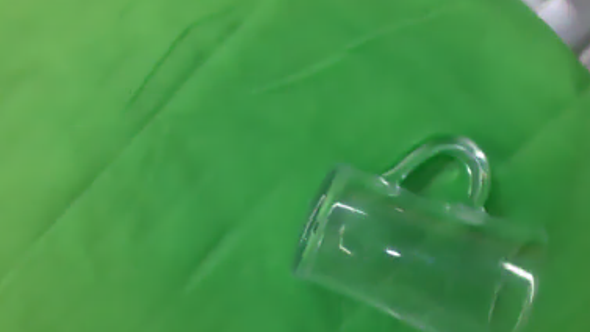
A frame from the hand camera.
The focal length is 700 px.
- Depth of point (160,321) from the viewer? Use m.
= 0.473
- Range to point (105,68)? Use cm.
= 45.3
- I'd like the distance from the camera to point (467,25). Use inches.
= 16.8
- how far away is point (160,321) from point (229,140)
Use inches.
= 5.1
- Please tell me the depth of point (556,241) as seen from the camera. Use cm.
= 44.2
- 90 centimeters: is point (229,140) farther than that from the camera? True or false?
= False.
